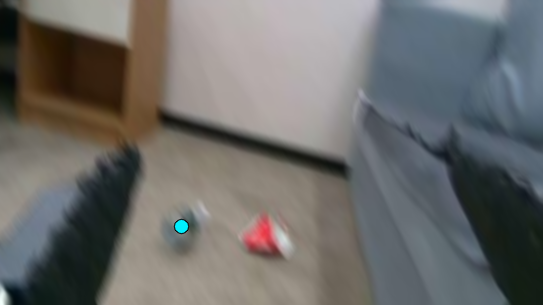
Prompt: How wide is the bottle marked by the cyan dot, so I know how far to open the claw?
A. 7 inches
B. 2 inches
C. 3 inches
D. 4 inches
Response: C.

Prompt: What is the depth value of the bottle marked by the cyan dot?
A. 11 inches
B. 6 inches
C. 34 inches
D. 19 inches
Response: C.

